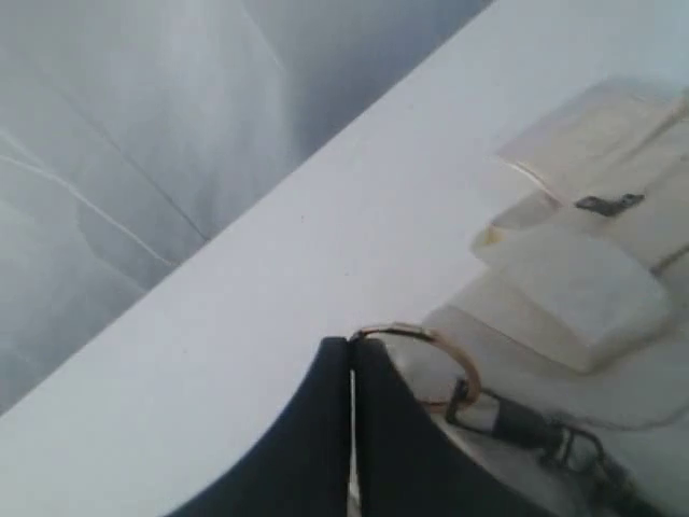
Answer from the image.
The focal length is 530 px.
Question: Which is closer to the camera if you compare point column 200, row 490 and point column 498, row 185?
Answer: Point column 200, row 490.

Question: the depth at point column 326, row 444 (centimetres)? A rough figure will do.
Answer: About 8cm.

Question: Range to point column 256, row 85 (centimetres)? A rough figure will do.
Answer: About 51cm.

